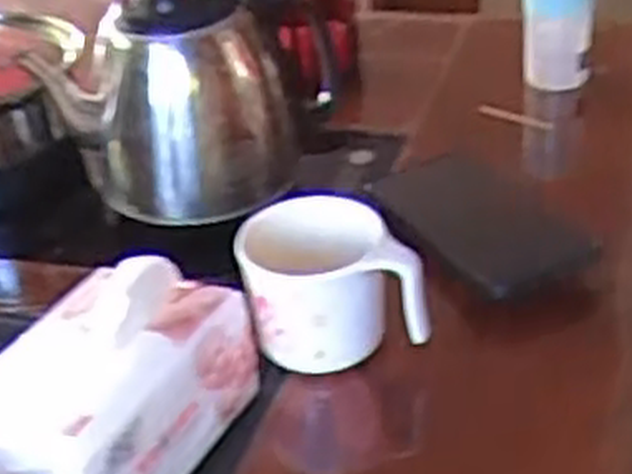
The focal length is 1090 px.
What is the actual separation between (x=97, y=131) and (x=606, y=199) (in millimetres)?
457

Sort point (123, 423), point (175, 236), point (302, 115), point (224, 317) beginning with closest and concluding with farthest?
point (123, 423) → point (224, 317) → point (175, 236) → point (302, 115)

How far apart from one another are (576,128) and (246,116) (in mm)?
276

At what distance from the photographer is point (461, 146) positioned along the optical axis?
0.873 m

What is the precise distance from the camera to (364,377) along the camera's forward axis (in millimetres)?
592

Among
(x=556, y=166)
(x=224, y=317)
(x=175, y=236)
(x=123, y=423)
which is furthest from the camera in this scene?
(x=556, y=166)

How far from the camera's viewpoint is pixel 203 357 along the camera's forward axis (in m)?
0.536

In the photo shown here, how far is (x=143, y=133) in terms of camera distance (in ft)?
2.232

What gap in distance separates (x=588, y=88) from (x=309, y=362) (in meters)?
0.408

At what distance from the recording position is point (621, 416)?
55.3cm

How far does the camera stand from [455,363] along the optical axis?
1.989 feet

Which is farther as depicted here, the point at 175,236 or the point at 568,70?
the point at 568,70

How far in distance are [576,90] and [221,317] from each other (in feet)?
1.438

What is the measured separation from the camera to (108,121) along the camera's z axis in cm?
69.9

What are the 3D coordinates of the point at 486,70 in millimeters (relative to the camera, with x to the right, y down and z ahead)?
(150, -146, 964)

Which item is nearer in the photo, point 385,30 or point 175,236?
point 175,236

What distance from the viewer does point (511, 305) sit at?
2.055ft

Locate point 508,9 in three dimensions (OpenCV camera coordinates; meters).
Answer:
(0.336, -0.398, 1.917)

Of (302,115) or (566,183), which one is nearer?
(302,115)

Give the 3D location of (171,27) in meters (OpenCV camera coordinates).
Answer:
(-0.084, -0.122, 0.647)

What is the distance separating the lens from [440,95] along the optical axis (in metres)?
0.913

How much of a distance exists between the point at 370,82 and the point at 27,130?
274mm

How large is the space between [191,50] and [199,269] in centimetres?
14.4
